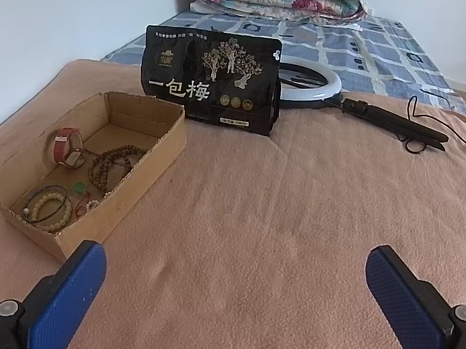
(1) If I poke the red watch on its left side, will it slide toward the centre of the photo?
(1) no (2) yes
Solution: (2)
(2) To fix the centring error on the red watch, should the camera be rotated left or right?
(1) left (2) right
Solution: (1)
